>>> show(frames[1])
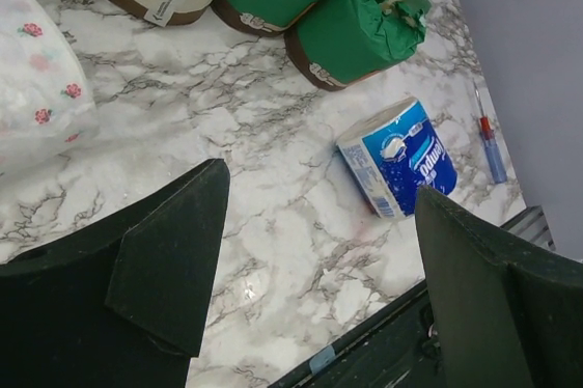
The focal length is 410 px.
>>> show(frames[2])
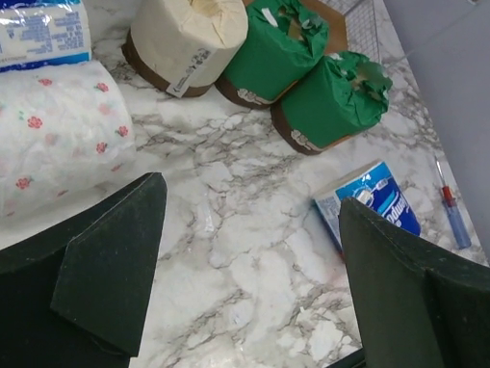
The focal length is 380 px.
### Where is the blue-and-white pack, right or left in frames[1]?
Right

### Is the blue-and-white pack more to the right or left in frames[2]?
Left

